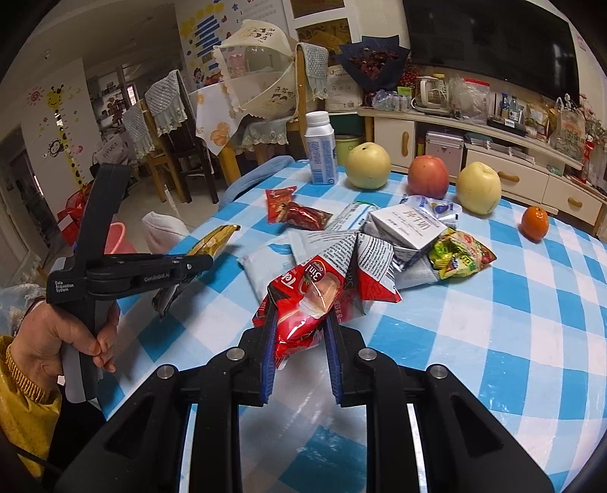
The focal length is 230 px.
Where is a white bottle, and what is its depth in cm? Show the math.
Location: (321, 152)
Edge pixels: (305, 150), (335, 146)
Size in pixels = sqrt((335 - 305)^2 + (150 - 146)^2) = 30 px
True size: about 5.2 cm
Distance = focal length * true size / size in pixels = 230 * 5.2 / 30 = 39.9 cm
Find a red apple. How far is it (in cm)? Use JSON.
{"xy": [428, 176], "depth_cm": 30.9}
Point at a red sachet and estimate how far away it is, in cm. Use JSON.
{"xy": [315, 299], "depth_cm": 11.3}
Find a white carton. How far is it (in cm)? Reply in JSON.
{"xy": [409, 227], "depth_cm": 19.0}
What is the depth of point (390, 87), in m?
1.074
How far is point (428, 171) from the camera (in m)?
0.307
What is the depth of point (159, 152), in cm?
141.6
